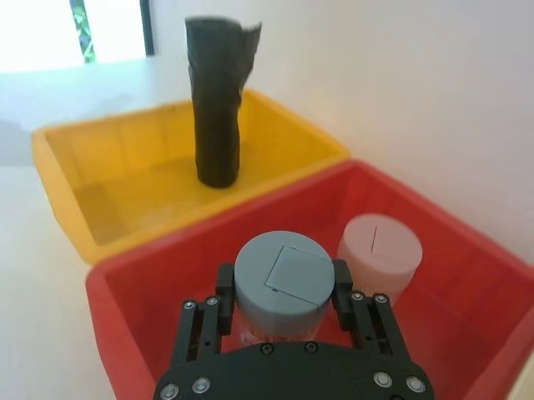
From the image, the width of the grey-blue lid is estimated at 46 millimetres.
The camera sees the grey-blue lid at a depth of 159 millimetres.
